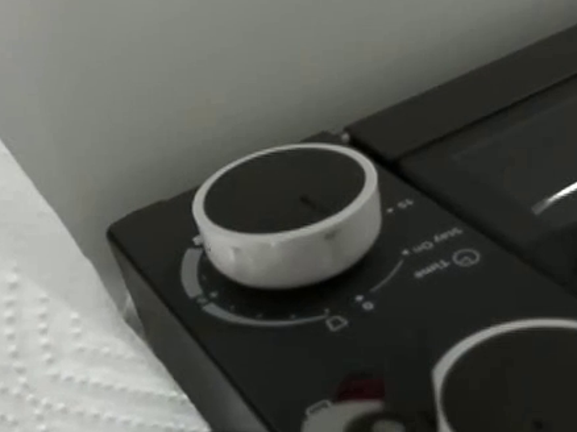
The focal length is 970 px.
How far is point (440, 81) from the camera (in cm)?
32.0
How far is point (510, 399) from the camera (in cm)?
15.5
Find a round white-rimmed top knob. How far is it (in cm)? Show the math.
Pixel: (290, 202)
Edge pixels: (203, 243), (378, 189)
Apparent size = sqrt((378 - 203)^2 + (243 - 189)^2) = 183 px
Physical size ≈ 4.0 cm
Depth = focal length * physical size / apparent size = 970 * 4.0 / 183 = 21.2 cm
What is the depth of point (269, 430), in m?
0.186
